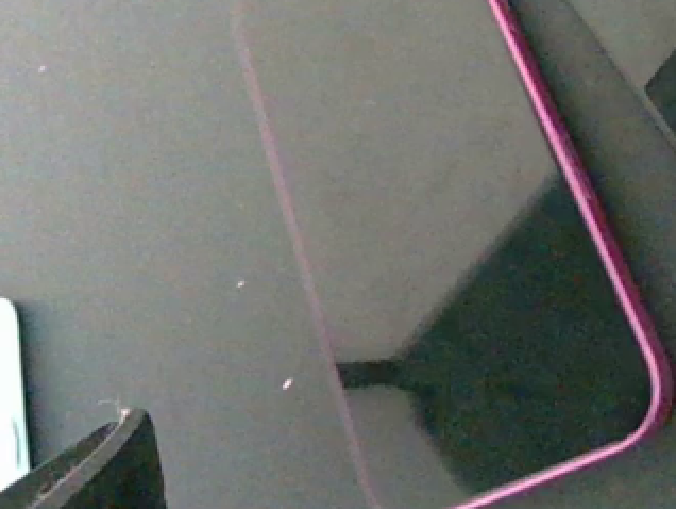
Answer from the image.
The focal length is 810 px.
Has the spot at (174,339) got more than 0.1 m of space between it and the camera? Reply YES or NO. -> YES
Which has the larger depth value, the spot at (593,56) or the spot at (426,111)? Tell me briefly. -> The spot at (426,111) is the farther one.
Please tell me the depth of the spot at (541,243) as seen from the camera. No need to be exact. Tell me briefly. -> That's 0.15 m.
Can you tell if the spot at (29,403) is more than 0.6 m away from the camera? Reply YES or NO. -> NO
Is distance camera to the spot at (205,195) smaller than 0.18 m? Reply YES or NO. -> NO
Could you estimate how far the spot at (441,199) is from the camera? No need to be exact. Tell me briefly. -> It's roughly 0.17 m from the lens.
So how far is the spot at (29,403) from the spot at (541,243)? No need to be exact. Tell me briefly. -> It comes to 0.20 m.
